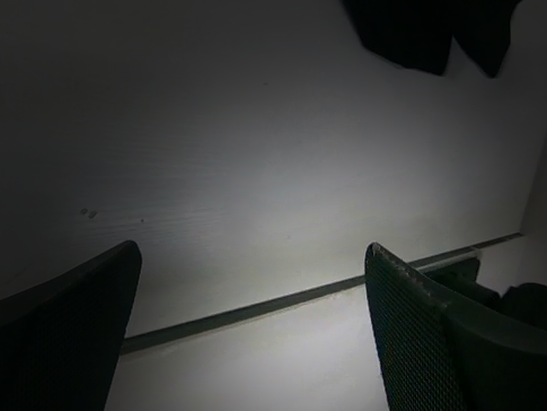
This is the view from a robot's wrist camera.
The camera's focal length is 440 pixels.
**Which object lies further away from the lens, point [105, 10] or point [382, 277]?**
Farther: point [105, 10]

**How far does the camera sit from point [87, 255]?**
Approximately 24.0 centimeters.

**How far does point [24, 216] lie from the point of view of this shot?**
21.2 centimeters or so.

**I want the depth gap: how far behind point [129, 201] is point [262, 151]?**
Point [262, 151] is farther by 5.7 centimeters.

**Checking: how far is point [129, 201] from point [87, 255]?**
About 3.7 centimeters apart.

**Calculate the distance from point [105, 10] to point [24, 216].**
The distance is about 10.7 centimeters.

